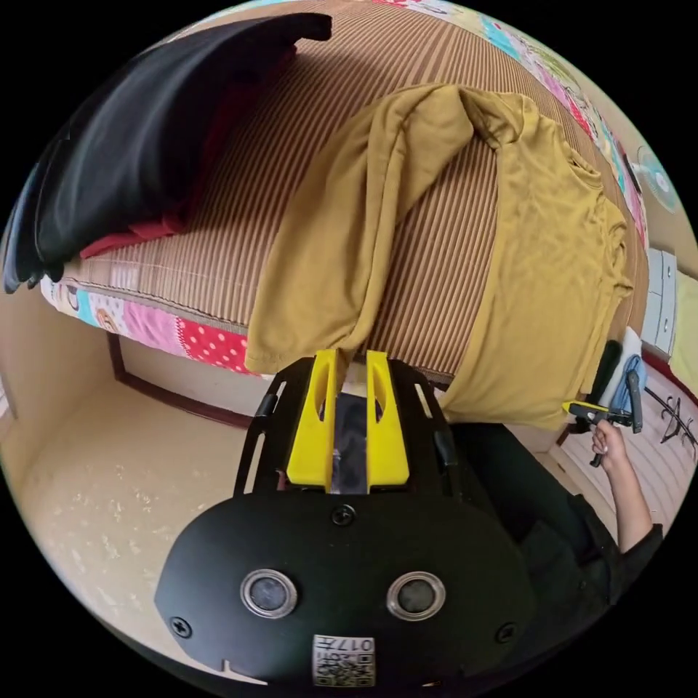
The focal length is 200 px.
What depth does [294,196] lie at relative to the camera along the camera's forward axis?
182 millimetres

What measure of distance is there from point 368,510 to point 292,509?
2.2 cm

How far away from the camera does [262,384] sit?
1207 mm

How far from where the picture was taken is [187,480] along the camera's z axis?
0.761m

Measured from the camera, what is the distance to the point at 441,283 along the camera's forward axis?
24.3 centimetres

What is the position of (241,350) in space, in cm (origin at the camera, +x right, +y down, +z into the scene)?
(-15.8, -0.9, 26.9)

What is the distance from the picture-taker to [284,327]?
23.8 centimetres

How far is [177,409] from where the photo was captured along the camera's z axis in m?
1.144

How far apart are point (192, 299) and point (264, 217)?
0.148 metres

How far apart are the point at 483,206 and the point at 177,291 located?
1.467ft

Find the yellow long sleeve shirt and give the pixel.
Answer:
(545, 276)

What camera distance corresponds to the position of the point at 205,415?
1.185 m

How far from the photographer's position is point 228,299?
231mm

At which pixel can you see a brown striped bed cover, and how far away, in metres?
(436, 276), 0.240 metres

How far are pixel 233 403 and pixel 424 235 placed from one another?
1.449m

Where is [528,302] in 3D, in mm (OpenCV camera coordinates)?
(302, -91, 263)

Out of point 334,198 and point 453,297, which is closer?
point 334,198

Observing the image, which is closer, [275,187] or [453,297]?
[275,187]
